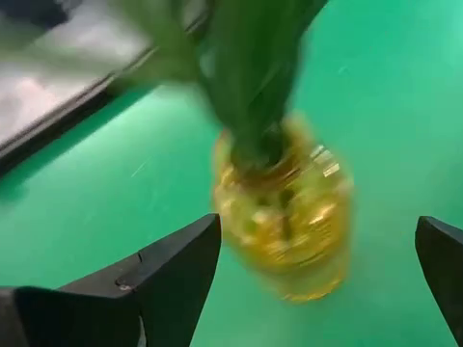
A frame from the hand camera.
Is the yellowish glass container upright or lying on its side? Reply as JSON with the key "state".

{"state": "upright"}

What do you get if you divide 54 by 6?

Dividing 54 by 6 gives 9.

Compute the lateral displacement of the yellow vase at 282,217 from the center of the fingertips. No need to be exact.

left by 0.01 metres

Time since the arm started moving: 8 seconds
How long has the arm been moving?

8 seconds

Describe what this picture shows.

A see-through yellowish container with green stems or leaves in it stands on a green surface, with dark gripper fingers on either side.

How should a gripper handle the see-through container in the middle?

Gently, keeping it upright

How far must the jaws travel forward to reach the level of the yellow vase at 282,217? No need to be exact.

0.02 metres

